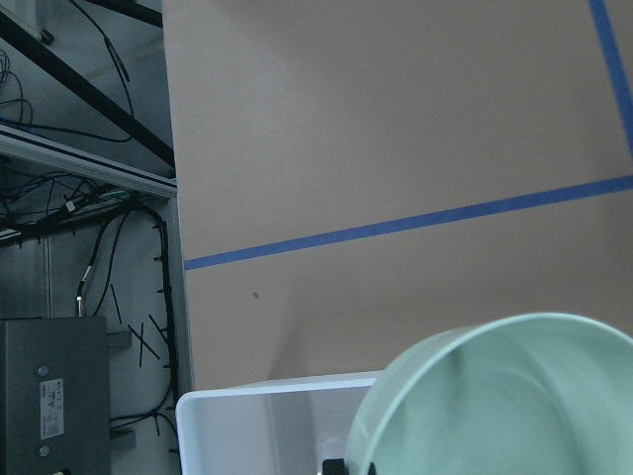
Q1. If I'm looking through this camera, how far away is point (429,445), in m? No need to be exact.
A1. The camera is 0.20 metres from point (429,445).

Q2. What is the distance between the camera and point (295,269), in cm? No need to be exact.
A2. I'd estimate 41 centimetres.

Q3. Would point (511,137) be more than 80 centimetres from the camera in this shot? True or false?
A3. false

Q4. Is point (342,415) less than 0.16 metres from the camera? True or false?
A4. false

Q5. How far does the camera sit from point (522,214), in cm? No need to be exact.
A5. 34 centimetres, roughly.

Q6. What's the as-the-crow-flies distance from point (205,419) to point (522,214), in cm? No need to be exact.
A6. roughly 28 centimetres

